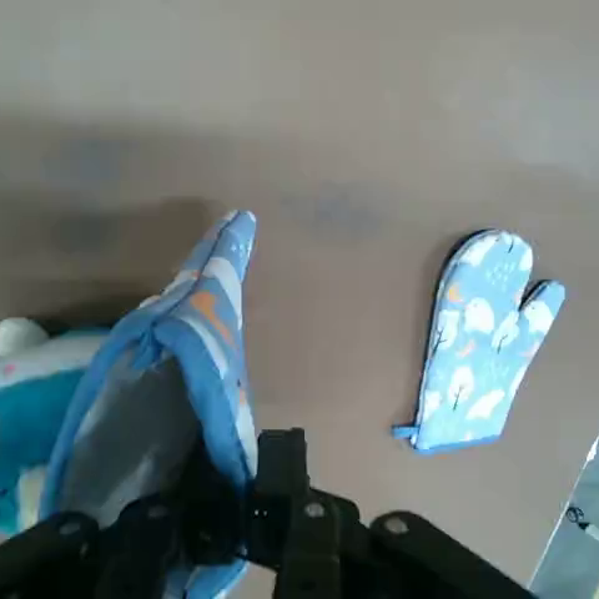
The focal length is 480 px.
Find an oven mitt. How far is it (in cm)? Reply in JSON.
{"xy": [492, 325], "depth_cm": 51.0}
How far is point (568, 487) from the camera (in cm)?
72.3
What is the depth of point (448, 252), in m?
0.479
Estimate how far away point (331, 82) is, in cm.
37.6
